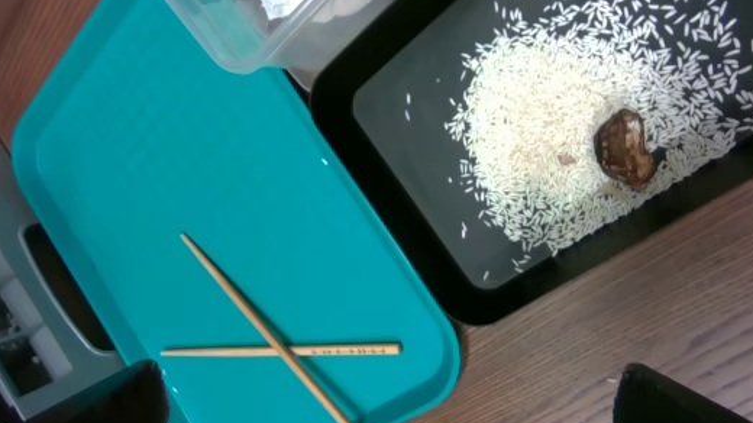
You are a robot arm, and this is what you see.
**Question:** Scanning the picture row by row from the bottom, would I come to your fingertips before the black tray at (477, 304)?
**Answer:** yes

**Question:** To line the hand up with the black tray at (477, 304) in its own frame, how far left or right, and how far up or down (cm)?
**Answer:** 5.7 centimeters to the right / 11.1 centimeters down

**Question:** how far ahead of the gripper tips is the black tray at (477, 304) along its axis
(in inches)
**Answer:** 7.3 inches

